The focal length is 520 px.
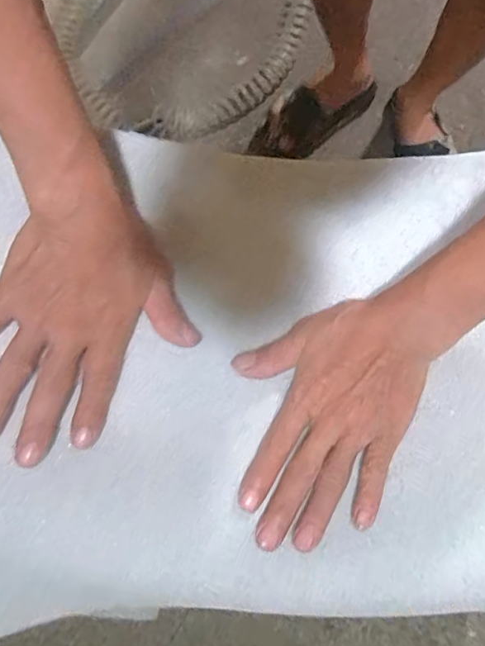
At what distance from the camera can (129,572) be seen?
1.153 ft

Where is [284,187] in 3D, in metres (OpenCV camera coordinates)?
(0.040, -0.120, 0.431)

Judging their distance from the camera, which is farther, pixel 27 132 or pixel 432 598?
pixel 432 598

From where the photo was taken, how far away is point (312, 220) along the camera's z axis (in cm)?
41.9

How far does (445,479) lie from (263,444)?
12.3 centimetres

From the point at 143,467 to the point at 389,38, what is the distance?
1.028m

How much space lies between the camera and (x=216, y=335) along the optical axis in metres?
0.398

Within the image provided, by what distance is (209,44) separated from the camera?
1.033m

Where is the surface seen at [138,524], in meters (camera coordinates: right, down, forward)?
(-0.060, 0.121, 0.358)

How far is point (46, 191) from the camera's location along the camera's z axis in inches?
12.97

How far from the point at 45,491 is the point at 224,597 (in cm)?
12.8

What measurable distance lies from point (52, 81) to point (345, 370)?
0.251 metres

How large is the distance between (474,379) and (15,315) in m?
0.308

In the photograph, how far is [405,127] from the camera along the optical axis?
88.7cm

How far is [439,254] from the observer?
0.306 m

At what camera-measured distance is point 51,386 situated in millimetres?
362

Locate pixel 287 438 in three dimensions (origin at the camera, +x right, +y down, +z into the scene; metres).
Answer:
(0.035, 0.072, 0.360)

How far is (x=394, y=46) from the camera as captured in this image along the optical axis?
1.016 metres

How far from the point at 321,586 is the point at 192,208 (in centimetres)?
28.0
